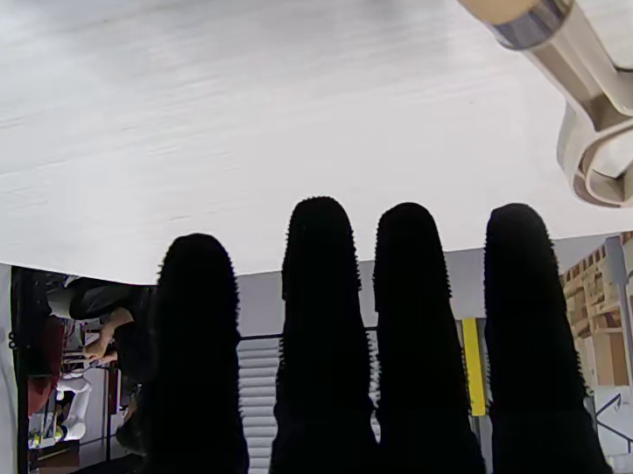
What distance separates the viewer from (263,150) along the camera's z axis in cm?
25.2

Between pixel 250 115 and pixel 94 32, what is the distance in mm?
72

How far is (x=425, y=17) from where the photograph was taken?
6.09 inches

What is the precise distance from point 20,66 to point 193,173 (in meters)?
0.114

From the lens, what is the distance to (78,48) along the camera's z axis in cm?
16.4

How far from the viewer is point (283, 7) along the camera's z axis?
149mm

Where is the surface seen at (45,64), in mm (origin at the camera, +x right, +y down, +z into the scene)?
(-93, -59, 170)

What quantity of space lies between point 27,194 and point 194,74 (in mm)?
175

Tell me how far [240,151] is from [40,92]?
0.301 feet

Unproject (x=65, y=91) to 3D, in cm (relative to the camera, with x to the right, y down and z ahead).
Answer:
(-9.5, -5.5, 18.8)

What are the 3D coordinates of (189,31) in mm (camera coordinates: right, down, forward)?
(-41, -66, 158)

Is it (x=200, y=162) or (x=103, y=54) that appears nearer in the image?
(x=103, y=54)

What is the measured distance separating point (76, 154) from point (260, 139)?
0.091 metres

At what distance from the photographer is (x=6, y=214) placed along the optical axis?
13.04 inches

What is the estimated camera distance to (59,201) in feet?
1.026

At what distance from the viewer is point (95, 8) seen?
0.478ft

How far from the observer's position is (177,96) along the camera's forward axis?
0.643 feet

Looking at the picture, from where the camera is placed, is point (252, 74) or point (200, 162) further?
point (200, 162)

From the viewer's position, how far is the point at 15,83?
0.181 meters

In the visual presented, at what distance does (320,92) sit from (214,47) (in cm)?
4.8
